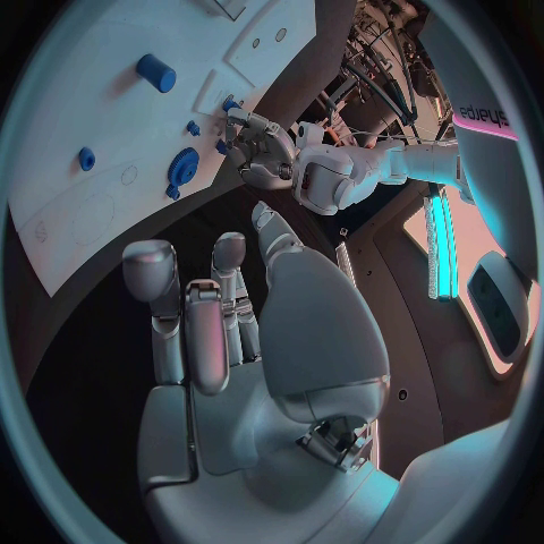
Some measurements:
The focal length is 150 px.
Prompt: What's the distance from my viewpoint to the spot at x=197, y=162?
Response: 22.3 centimetres

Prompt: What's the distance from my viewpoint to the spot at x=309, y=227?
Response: 226.2 centimetres

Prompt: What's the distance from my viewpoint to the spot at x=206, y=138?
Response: 21.8 centimetres

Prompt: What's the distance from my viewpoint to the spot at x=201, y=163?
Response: 26.4 centimetres

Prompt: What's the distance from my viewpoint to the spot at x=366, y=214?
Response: 234.1 centimetres

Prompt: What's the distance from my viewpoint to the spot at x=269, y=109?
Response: 30.8 centimetres

